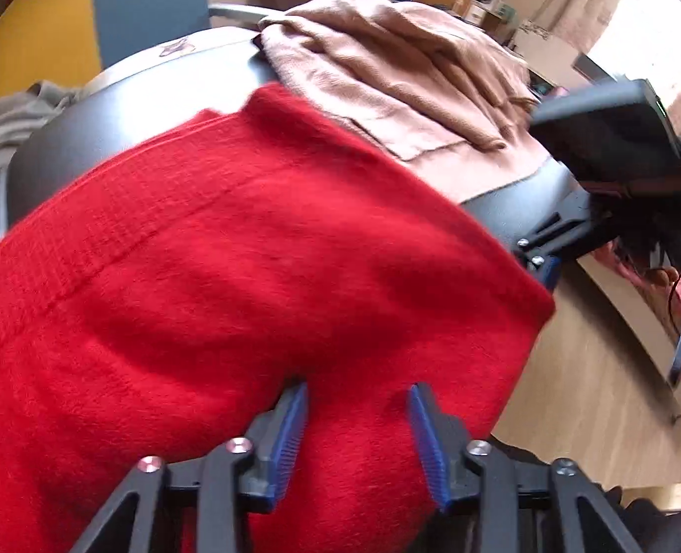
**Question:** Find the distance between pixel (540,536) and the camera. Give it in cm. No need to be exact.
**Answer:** 4 cm.

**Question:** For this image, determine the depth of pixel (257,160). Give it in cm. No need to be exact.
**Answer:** 15 cm.

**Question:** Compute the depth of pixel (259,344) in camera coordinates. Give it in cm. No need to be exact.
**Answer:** 11 cm.

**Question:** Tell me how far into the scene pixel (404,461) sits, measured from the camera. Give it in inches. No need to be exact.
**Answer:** 4 in.

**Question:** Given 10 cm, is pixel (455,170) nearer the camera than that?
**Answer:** No.

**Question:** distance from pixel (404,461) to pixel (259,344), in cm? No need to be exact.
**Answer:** 7 cm.

